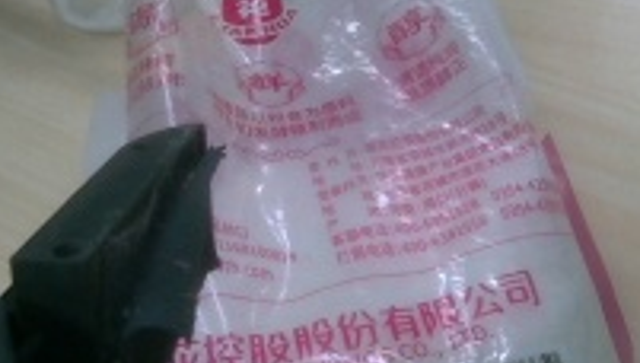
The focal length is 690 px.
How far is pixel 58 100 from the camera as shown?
28.5cm

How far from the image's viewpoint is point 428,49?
0.182 meters

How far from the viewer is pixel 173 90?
16.7cm

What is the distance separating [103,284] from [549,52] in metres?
0.226

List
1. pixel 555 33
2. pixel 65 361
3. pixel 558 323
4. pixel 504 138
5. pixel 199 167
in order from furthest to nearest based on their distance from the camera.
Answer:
pixel 555 33 → pixel 504 138 → pixel 558 323 → pixel 199 167 → pixel 65 361

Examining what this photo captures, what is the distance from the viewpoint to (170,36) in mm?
175

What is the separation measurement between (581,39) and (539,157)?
12.3 centimetres

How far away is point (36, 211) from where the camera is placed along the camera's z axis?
0.799ft

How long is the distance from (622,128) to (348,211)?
0.120 meters

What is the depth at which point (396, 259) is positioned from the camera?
146 mm

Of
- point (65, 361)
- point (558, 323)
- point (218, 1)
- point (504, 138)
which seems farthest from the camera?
point (218, 1)

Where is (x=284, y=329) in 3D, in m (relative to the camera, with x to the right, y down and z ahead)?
(-0.006, 0.028, 0.136)

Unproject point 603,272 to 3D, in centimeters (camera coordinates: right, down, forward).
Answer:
(7.9, 2.5, 18.9)

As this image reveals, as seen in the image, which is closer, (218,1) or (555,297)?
(555,297)

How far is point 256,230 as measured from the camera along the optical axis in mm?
154

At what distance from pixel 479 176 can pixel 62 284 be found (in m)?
0.110

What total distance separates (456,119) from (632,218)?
2.84 inches

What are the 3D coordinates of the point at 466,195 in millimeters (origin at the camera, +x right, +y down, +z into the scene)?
(33, 3, 155)

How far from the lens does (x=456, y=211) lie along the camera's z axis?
0.153 m

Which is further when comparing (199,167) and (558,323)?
(558,323)

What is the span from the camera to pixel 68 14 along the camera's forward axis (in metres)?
0.291

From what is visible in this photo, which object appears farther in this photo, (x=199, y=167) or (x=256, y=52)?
(x=256, y=52)

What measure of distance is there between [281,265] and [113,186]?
70 millimetres
